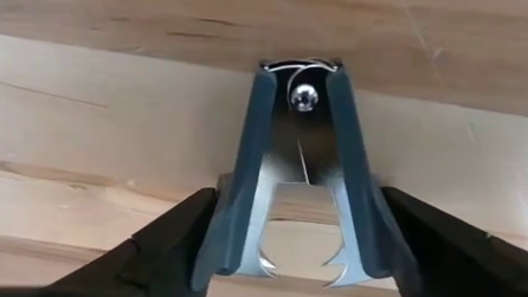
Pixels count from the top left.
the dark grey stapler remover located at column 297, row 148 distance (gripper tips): 30 millimeters
